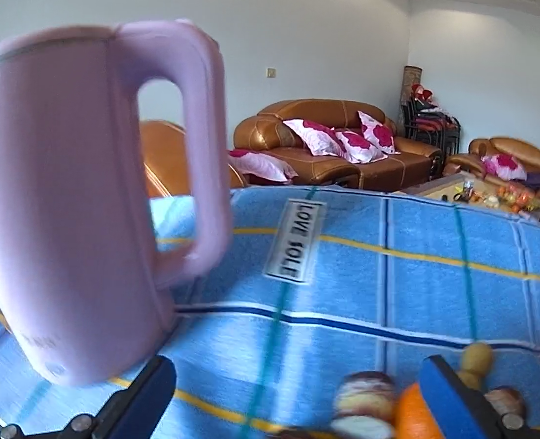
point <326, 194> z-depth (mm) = 304
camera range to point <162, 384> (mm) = 92
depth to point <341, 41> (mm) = 2800
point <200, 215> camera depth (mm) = 180
